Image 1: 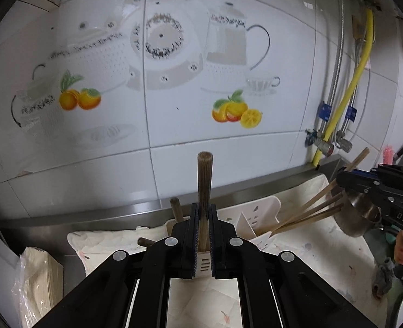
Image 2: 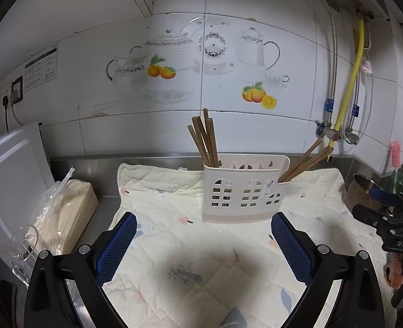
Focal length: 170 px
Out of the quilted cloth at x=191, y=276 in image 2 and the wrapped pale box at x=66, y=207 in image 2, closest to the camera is the quilted cloth.
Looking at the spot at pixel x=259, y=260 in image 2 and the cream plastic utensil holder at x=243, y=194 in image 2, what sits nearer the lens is the spot at pixel x=259, y=260 in image 2.
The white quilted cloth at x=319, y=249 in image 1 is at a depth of 30.8 cm.
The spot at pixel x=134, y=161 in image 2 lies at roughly 39.6 cm from the camera.
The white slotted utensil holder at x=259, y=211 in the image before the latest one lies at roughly 28.9 cm from the camera.
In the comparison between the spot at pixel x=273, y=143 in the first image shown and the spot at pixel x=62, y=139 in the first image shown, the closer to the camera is the spot at pixel x=62, y=139 in the first image shown.
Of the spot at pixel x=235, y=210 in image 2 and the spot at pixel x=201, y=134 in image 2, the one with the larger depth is the spot at pixel x=235, y=210 in image 2.
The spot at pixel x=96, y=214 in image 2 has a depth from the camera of 36.5 cm.
